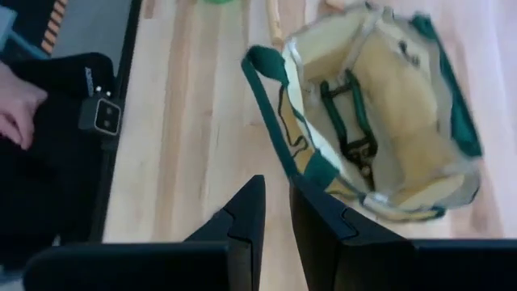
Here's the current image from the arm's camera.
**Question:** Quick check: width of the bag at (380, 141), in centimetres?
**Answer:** 15.8 centimetres

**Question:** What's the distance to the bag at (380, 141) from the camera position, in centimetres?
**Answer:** 32.6 centimetres

